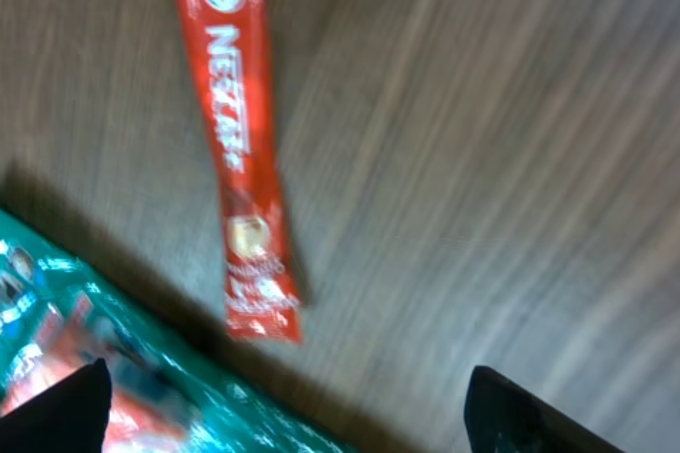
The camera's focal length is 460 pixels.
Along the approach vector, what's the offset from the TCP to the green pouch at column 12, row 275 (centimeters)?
9.3
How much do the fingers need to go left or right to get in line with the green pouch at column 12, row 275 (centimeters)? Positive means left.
+11.7
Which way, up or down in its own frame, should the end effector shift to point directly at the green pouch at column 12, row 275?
down
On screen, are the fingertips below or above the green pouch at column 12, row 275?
below
